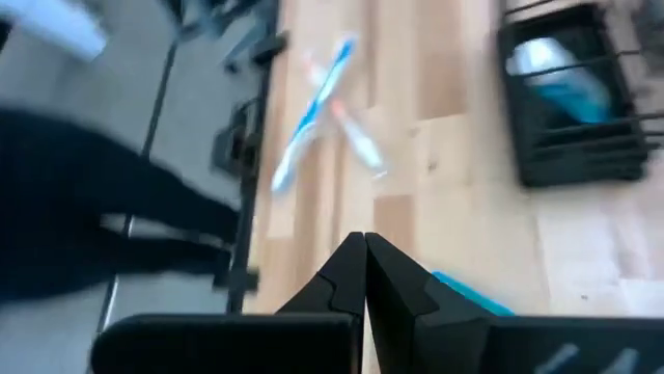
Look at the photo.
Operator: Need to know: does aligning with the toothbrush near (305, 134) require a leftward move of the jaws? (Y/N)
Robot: Y
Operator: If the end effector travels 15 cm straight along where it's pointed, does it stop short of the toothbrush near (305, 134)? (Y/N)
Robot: Y
